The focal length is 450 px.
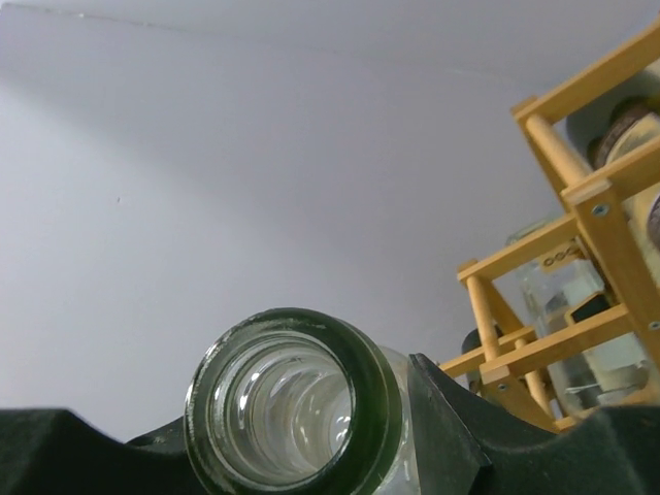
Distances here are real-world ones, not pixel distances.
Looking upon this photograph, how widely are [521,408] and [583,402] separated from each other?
0.044m

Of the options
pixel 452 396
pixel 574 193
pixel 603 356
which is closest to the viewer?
pixel 452 396

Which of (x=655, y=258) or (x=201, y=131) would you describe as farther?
(x=201, y=131)

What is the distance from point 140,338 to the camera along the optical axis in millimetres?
685

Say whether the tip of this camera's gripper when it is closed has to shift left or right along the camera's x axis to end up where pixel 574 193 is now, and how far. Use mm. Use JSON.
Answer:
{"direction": "right", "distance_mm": 122}

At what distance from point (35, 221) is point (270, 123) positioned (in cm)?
39.0

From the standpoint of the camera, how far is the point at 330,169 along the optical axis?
0.718 metres

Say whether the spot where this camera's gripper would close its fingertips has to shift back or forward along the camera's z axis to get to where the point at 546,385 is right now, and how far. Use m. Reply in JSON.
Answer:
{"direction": "forward", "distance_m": 0.183}

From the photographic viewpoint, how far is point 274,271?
2.295 ft

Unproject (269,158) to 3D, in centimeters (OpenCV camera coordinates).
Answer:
(-9.5, -14.1, 71.9)

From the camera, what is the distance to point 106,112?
28.43 inches

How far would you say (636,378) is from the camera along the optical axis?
0.298 metres

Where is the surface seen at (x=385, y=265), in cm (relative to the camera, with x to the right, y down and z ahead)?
(8.7, 2.8, 70.3)

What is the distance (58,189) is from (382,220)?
50.4 centimetres

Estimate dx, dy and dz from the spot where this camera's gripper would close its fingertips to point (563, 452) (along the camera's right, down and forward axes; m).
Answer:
(0.016, -0.019, -0.106)

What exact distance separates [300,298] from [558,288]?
401mm

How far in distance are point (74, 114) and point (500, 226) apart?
698 millimetres

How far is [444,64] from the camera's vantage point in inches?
28.46

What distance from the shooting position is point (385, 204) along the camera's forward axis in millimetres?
713

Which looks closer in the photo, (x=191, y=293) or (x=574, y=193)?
(x=574, y=193)

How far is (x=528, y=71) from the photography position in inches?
27.70

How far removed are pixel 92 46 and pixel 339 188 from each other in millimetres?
456

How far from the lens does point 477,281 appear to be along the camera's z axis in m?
0.389

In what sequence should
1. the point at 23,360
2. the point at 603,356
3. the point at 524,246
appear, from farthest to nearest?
the point at 23,360 > the point at 524,246 > the point at 603,356

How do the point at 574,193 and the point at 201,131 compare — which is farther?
the point at 201,131

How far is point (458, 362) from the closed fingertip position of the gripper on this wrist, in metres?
0.364

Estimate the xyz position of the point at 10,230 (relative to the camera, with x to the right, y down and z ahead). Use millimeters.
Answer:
(-485, -26, 700)
